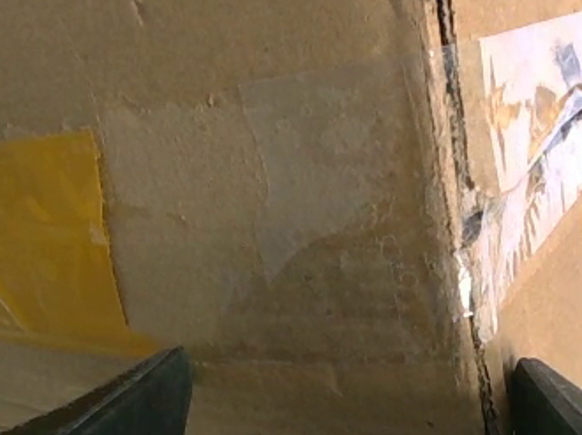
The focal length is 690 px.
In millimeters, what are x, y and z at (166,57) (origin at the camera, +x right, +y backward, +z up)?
(-22, -134, 29)

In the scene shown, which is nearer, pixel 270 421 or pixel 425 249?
pixel 425 249

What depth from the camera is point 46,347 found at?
0.193 meters

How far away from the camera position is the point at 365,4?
10.8 centimetres

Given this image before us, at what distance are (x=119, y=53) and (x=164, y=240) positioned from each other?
0.038m

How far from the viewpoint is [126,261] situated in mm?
161

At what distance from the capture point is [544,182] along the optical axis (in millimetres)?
153

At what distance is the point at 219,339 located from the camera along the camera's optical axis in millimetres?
151

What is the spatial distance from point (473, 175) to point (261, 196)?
0.040 m

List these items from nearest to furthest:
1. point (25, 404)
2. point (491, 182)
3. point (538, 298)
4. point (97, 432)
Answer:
1. point (97, 432)
2. point (491, 182)
3. point (538, 298)
4. point (25, 404)

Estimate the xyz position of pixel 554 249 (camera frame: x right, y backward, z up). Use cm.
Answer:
(6.2, -15.8, -0.7)

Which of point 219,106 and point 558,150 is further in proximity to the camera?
point 558,150

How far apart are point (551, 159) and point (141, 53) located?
0.302 ft

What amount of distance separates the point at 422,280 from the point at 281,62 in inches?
1.73

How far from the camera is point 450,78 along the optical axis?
0.110 meters

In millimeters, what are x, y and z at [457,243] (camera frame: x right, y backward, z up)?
(28, -113, -4)

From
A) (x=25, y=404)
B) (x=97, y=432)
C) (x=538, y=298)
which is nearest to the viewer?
(x=97, y=432)

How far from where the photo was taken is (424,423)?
12.6 centimetres

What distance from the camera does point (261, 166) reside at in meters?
0.130

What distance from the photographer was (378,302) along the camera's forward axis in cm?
12.4

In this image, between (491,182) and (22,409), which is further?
(22,409)

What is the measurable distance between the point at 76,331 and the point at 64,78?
66 mm
